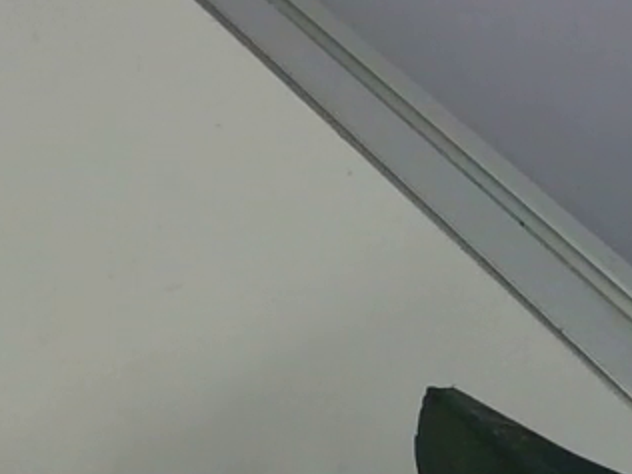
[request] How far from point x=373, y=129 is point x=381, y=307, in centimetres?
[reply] roughly 8.7 cm
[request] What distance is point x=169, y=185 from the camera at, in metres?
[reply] 0.308 m from the camera.
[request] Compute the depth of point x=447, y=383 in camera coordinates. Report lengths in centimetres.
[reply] It's roughly 26.7 cm from the lens.
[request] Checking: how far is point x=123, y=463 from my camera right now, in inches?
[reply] Roughly 9.5 in from the viewpoint.
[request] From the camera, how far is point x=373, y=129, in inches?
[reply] The camera is 13.5 in from point x=373, y=129.
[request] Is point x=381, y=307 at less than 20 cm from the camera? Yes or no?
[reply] no
